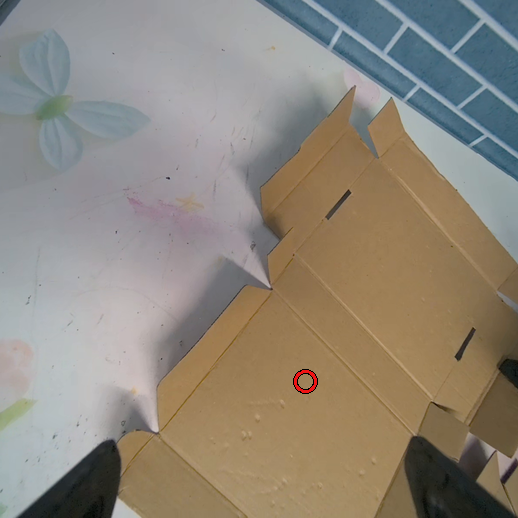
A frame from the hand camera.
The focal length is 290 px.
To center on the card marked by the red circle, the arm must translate right.
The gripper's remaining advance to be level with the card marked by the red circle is 13 cm.
